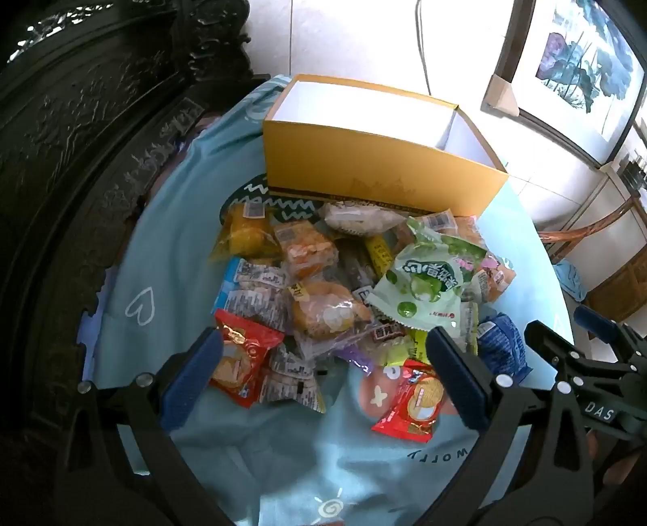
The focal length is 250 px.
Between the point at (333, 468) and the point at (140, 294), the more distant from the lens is the point at (140, 294).
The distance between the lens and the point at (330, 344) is 18.9 cm.
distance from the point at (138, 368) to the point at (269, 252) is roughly 20.0 cm
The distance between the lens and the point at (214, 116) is 45.9 cm.
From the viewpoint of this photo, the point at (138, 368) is 19.7 cm away.
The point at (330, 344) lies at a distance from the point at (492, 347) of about 18.1 cm.
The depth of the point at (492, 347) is 21.2 cm.
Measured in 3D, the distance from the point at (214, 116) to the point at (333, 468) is 64.5 cm.
